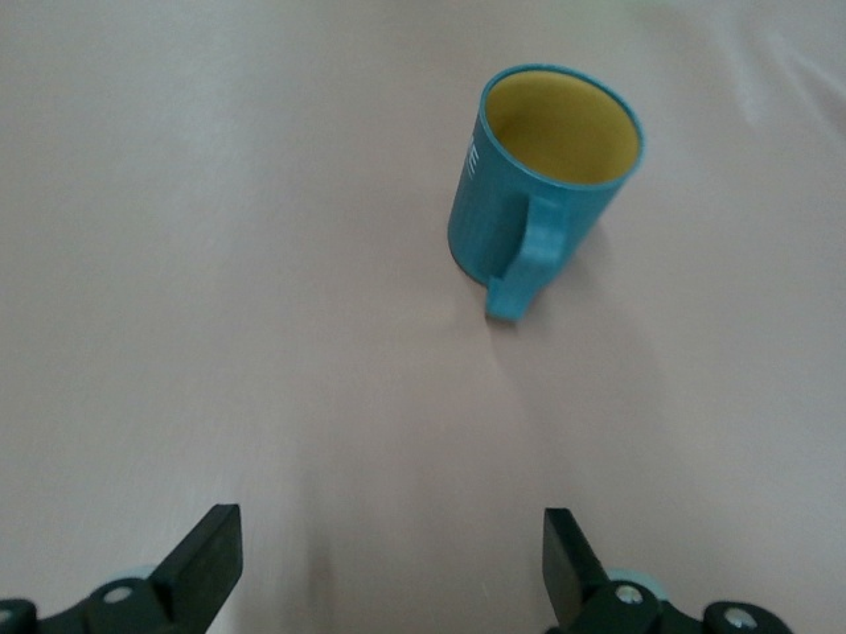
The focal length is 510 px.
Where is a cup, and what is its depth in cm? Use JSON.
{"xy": [541, 197], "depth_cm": 22.1}
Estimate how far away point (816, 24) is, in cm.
51.9
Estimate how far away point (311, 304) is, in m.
0.273
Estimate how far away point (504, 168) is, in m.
0.221
